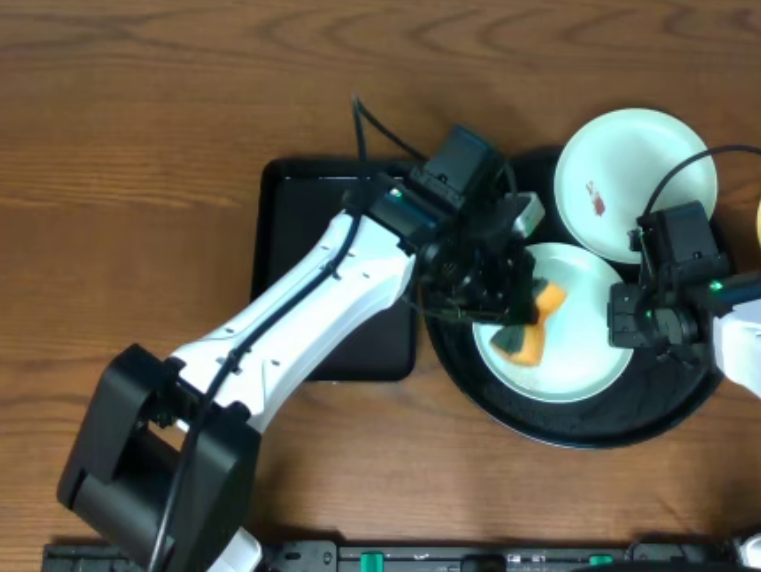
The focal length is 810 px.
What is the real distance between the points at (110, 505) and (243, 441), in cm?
9.8
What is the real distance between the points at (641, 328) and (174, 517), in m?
0.512
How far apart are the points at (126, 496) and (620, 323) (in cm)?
51.3
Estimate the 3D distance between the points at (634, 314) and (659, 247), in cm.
11.5
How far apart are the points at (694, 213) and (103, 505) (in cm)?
51.3
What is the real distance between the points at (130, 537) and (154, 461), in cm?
4.3
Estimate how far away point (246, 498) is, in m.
0.482
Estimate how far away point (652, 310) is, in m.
0.766
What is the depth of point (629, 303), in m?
0.816
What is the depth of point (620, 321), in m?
0.814
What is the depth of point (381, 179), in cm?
60.0
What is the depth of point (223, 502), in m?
0.443
